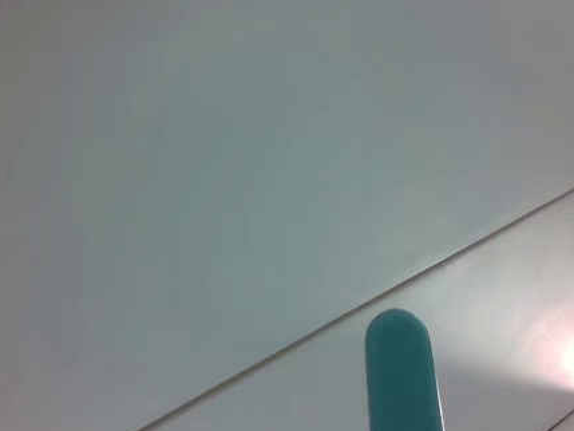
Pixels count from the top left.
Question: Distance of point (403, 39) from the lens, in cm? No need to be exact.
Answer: Approximately 56 centimetres

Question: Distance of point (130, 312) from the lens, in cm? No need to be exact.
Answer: Approximately 50 centimetres

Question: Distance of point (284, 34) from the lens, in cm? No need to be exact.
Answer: Approximately 48 centimetres

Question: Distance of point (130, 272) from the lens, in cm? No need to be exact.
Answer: Approximately 48 centimetres

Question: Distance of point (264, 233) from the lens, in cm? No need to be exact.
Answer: Approximately 55 centimetres

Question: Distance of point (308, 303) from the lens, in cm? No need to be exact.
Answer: Approximately 61 centimetres

